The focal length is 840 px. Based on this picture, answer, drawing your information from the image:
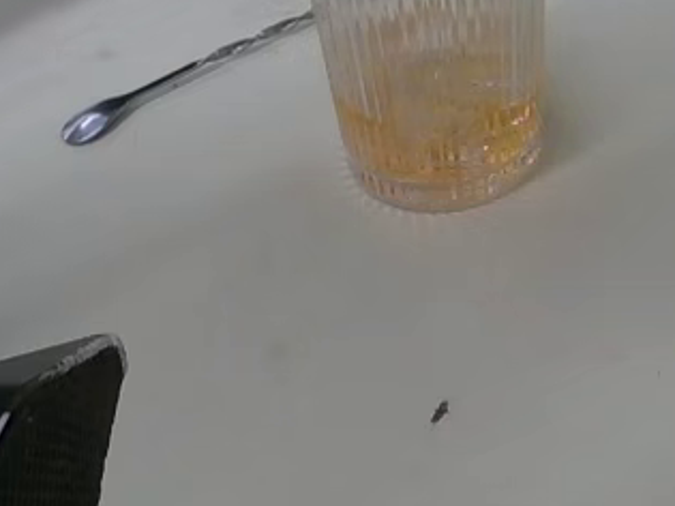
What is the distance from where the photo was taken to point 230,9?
382mm

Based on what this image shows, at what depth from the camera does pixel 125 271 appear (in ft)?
0.943

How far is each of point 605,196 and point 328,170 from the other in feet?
0.313

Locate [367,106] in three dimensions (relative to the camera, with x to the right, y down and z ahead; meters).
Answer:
(0.009, -0.044, 0.260)

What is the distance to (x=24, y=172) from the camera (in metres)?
0.330

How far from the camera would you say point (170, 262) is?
0.940 feet

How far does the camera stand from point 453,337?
250mm

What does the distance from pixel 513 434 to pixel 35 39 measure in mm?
291

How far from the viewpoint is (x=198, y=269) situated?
283mm

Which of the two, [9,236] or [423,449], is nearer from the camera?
[423,449]

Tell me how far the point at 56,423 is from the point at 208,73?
0.950ft

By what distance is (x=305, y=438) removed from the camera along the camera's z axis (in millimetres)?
234

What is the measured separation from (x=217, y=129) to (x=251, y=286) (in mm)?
82

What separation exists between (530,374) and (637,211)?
7.1 centimetres

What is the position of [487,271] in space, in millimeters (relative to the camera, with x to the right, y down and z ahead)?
(46, 6, 265)

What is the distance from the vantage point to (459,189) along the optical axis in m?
0.277

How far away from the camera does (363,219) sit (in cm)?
28.7

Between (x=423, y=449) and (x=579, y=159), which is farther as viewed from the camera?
(x=579, y=159)

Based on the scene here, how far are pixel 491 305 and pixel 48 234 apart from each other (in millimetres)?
161

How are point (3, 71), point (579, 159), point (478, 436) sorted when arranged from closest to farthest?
1. point (478, 436)
2. point (579, 159)
3. point (3, 71)

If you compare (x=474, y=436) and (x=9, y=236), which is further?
(x=9, y=236)

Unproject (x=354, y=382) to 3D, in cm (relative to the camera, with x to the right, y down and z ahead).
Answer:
(0.5, 3.8, 24.5)

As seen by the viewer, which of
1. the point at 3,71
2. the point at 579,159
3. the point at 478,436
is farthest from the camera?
the point at 3,71
